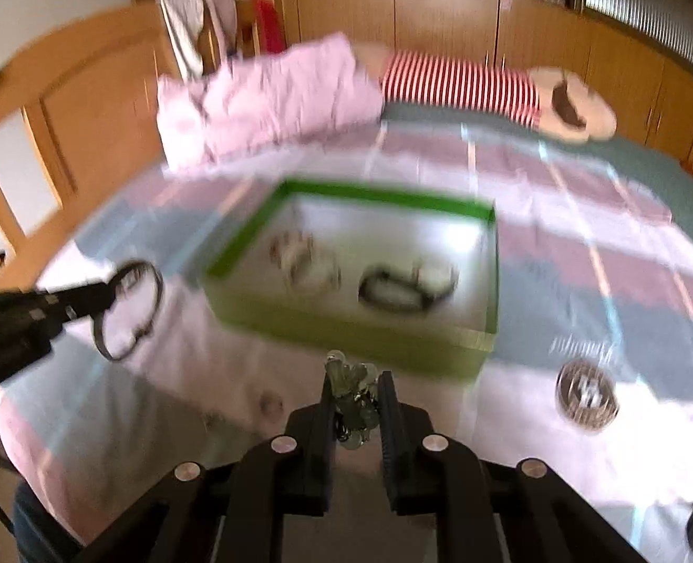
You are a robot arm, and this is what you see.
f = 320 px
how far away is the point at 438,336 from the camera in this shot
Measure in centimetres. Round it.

23 cm.

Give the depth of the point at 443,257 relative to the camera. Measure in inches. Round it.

15 in.

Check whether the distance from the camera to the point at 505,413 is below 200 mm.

No.

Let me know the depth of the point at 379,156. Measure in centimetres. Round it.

60 cm.

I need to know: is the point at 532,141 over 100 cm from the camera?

No.

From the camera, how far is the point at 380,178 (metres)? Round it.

0.54 m.

